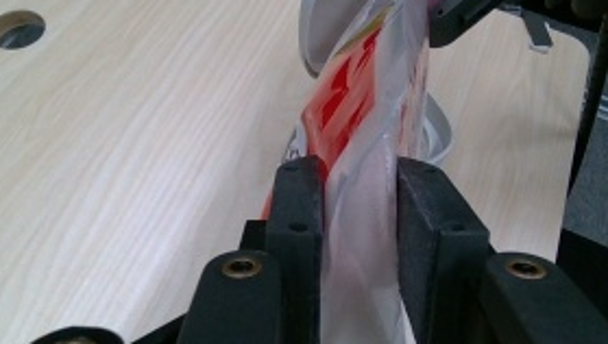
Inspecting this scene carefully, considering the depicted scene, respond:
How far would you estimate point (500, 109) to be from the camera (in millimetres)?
444

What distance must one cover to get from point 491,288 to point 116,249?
0.33 metres

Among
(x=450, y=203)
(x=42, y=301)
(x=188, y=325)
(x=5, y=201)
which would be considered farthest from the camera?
(x=5, y=201)

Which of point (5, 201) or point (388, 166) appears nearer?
point (388, 166)

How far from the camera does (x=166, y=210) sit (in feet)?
1.21

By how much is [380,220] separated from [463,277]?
0.02m

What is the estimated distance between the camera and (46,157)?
0.39 meters

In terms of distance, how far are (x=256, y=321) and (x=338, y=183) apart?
45mm

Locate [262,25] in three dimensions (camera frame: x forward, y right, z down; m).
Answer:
(0.476, -0.040, -0.144)

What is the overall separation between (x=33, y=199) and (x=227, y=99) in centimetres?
17.4

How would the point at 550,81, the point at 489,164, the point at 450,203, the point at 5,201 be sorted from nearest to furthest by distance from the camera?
the point at 450,203 → the point at 5,201 → the point at 489,164 → the point at 550,81

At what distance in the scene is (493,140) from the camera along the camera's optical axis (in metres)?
0.42

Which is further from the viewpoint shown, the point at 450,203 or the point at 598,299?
the point at 598,299

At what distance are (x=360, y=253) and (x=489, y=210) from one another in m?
0.32

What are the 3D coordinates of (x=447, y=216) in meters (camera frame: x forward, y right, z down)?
(0.085, 0.026, 0.008)

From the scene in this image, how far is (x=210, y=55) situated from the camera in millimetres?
452

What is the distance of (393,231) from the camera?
4.00 inches

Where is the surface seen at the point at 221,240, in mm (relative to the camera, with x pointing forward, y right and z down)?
(360, -62, 52)

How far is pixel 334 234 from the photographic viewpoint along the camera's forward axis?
10.0 centimetres

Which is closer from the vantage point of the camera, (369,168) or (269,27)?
(369,168)

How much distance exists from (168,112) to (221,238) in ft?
0.42

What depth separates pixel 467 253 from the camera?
0.262 feet

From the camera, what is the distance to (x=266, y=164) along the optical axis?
0.40 m
